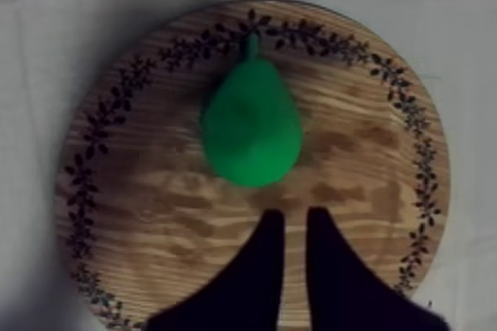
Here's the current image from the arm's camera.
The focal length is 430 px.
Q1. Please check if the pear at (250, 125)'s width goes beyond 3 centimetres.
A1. Yes.

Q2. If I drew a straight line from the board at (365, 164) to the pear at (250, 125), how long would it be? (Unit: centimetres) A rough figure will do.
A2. Close to 12 centimetres.

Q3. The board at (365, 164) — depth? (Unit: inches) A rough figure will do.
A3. Depth: 13 inches.

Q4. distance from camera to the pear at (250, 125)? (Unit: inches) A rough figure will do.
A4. 9 inches from the camera.

